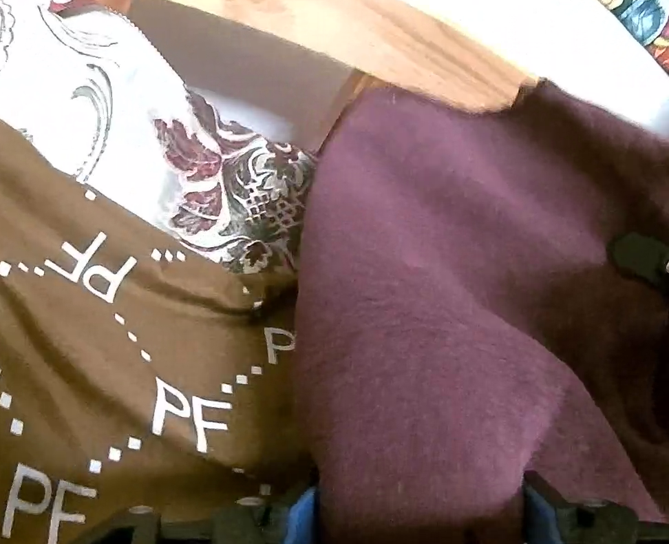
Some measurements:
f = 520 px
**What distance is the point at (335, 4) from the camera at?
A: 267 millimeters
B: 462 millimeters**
A

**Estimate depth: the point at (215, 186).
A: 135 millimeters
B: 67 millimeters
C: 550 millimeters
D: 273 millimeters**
D

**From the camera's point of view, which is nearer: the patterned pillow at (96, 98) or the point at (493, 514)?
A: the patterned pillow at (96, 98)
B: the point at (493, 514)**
B

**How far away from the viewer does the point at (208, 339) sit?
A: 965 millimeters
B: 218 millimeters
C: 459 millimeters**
B

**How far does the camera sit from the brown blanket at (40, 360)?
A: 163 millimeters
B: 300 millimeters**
A

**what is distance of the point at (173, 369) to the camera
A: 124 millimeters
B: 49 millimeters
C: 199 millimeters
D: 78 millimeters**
C

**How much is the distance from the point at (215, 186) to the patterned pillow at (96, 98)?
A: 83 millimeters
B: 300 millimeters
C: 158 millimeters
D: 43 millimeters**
A

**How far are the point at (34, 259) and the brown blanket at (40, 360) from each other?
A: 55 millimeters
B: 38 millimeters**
B

